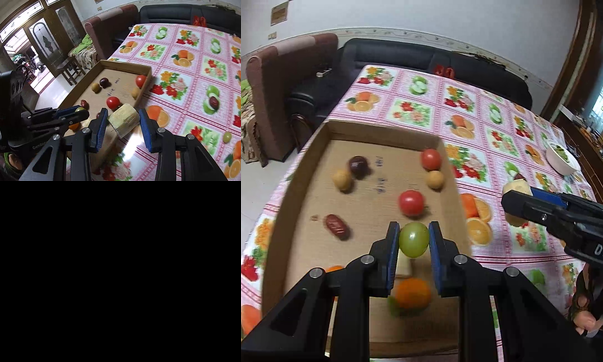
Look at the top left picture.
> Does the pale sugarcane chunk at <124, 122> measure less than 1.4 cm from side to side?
No
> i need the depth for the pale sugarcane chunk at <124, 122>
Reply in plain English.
The distance between the camera and the pale sugarcane chunk at <124, 122> comes out to 10.4 cm.
